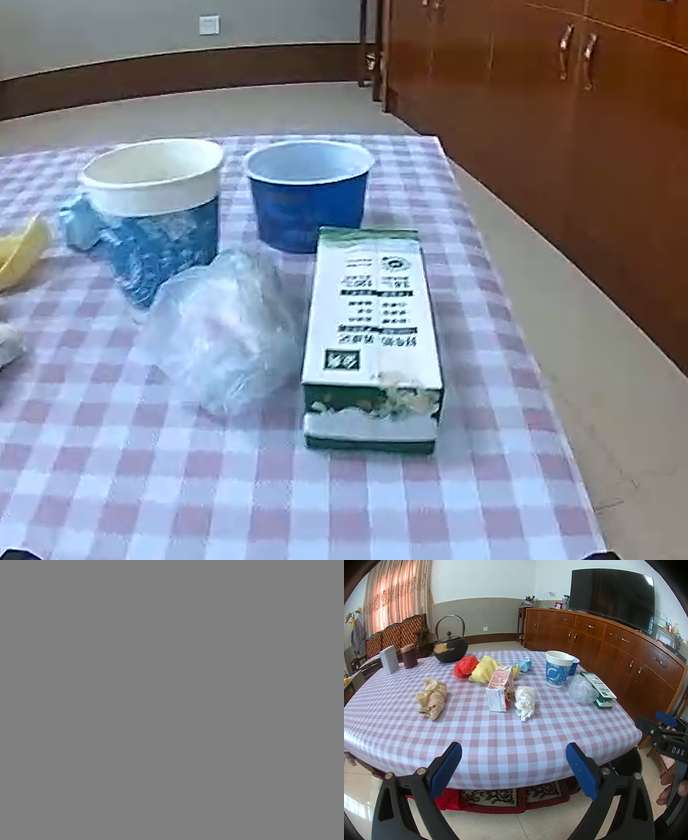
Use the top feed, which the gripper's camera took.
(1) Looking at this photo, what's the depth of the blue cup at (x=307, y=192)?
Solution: about 0.363 m
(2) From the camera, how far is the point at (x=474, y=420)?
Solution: about 0.264 m
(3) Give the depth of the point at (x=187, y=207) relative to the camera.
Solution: about 0.288 m
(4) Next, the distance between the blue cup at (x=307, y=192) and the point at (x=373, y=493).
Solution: about 0.193 m
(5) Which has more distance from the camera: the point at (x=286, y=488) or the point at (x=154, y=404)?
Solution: the point at (x=154, y=404)
